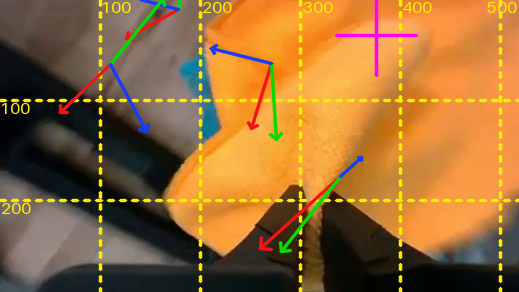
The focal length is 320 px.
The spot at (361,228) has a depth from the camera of 7.1 centimeters.
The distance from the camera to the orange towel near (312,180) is 9.9 centimeters.
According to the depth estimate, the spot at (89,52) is 21.3 centimeters from the camera.
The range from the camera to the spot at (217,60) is 18.2 centimeters.
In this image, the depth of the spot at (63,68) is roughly 21.7 centimeters.
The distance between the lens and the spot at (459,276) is 3.4 centimeters.
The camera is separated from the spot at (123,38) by 21.0 centimeters.
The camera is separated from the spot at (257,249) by 6.4 centimeters.
